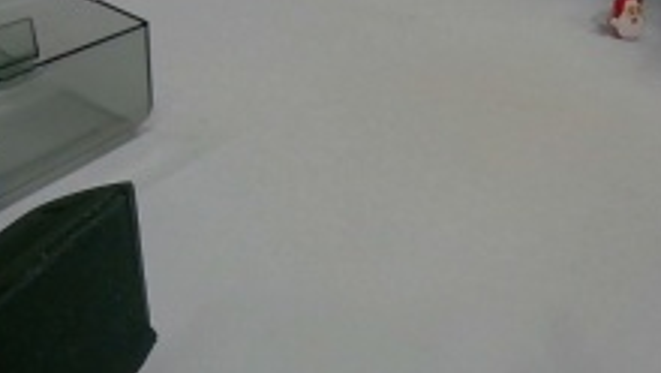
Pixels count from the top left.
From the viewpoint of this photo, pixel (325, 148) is 250 millimetres away.
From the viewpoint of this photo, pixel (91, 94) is 213 millimetres away.
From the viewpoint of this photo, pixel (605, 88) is 314 millimetres away.
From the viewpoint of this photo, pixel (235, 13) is 333 millimetres away.
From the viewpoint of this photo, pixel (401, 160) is 249 millimetres away.
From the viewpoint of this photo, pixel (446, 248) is 213 millimetres away.
